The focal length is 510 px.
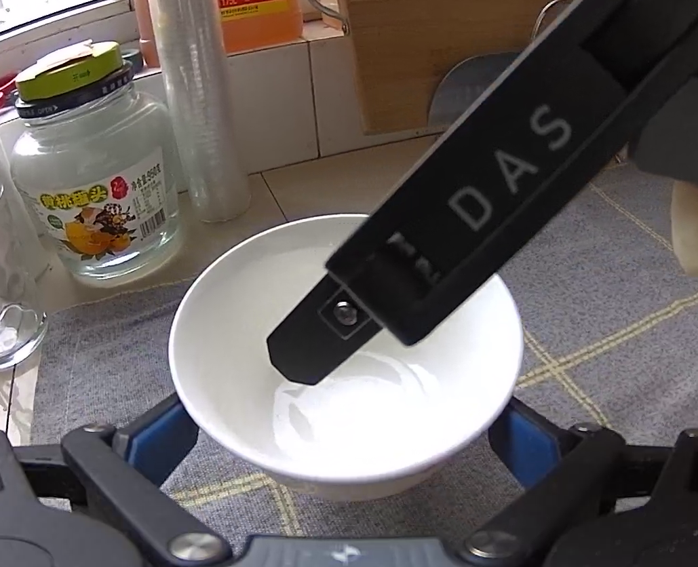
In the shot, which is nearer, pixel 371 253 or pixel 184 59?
pixel 371 253

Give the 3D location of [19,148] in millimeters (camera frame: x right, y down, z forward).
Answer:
(-206, -84, 259)

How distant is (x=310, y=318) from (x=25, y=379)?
233 millimetres

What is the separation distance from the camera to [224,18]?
0.344 metres

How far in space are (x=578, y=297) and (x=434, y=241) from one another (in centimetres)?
23.9

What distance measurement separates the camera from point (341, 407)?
16.9 cm

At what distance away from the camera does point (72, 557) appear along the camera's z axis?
0.052 m

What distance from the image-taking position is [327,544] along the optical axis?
0.061m

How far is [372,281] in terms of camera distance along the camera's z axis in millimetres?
78

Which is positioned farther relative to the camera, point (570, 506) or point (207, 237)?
point (207, 237)

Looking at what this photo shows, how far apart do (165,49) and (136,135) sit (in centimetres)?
6.2

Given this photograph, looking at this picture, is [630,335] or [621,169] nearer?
[630,335]

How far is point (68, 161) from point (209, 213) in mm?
123

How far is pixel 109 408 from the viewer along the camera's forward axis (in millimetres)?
232

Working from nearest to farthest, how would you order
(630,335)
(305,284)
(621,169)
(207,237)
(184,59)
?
1. (305,284)
2. (630,335)
3. (184,59)
4. (207,237)
5. (621,169)

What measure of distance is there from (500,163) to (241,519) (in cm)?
17.6

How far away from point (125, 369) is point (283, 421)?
5.29 inches

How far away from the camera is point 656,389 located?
0.220 metres

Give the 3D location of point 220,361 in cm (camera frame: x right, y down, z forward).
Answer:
(-4.1, 2.5, 15.7)

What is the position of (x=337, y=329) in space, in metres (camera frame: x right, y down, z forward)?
(-0.002, 0.010, 0.108)

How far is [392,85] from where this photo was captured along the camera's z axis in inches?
13.02

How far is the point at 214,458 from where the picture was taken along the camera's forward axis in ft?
0.687

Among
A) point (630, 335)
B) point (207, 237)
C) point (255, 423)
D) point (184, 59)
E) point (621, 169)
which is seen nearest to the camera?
point (255, 423)
